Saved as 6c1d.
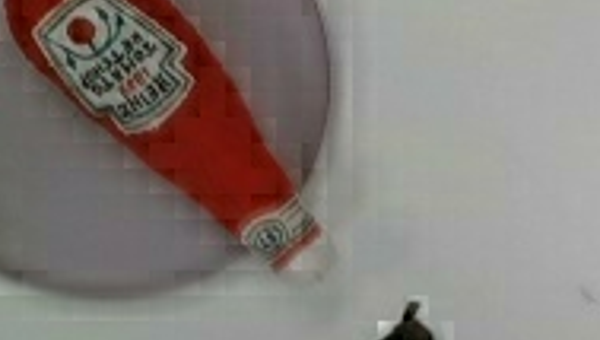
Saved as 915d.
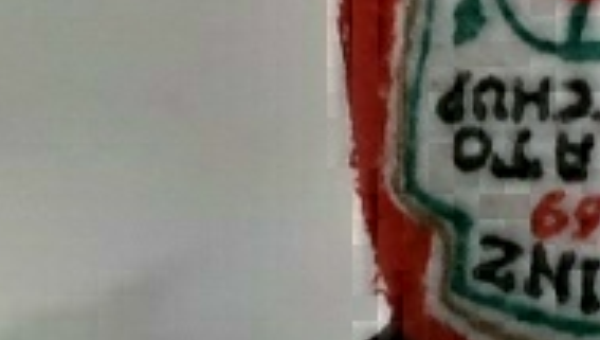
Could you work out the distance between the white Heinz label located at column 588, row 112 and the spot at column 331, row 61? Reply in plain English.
I get 6.7 inches.
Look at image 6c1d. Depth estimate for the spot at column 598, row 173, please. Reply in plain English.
Its depth is about 20.6 inches.
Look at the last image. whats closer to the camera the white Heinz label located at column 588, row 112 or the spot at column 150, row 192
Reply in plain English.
The white Heinz label located at column 588, row 112 is in front.
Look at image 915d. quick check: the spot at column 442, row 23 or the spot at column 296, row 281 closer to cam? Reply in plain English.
The spot at column 442, row 23 is the nearer one.
